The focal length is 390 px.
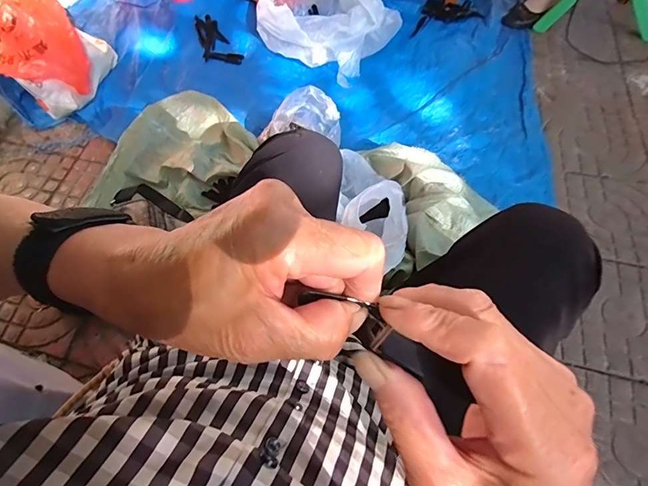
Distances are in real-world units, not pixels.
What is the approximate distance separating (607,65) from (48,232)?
1547 millimetres

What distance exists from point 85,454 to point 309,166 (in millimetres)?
372

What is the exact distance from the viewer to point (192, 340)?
15.3 centimetres

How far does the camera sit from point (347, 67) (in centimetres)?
115.8

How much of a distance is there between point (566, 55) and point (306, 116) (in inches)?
35.30

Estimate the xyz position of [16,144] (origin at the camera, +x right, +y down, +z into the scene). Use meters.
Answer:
(-0.836, -0.267, 0.980)

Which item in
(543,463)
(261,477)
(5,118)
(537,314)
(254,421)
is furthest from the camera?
(5,118)

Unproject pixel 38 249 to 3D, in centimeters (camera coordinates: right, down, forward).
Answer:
(-13.5, 0.3, 17.4)

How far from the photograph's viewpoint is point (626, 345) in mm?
840

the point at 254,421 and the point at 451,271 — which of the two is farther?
the point at 451,271

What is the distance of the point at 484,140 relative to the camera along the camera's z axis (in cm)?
108.7

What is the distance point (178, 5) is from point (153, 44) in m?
0.22

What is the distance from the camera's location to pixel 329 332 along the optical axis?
15.7cm

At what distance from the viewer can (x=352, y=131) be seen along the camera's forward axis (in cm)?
110.2

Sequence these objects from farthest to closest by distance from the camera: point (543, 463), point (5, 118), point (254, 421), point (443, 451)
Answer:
point (5, 118) > point (254, 421) > point (443, 451) > point (543, 463)

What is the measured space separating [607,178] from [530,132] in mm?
211

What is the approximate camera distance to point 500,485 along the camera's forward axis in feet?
0.49

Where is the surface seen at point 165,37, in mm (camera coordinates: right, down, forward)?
(-521, -674, 1209)

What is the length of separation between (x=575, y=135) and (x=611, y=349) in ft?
1.89

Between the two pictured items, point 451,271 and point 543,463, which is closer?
point 543,463

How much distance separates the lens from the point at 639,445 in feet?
2.54

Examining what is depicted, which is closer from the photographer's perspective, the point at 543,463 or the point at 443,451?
the point at 543,463

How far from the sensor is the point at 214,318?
0.484 feet
